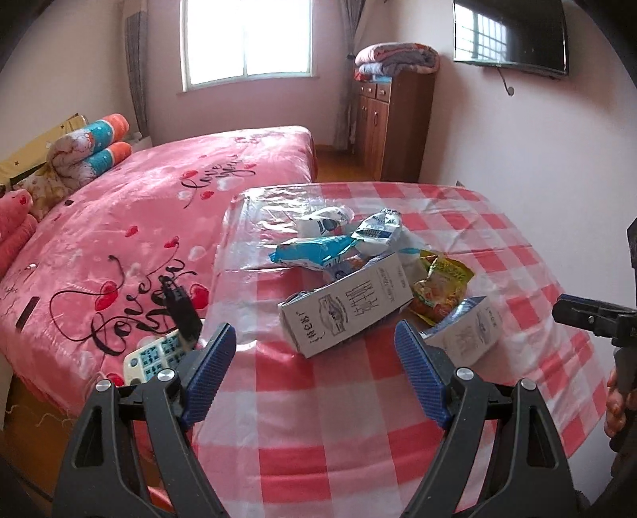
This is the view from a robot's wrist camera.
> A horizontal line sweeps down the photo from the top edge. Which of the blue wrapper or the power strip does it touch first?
the blue wrapper
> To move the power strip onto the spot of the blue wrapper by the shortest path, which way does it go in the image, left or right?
right
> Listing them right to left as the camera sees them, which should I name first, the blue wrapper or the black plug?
the blue wrapper
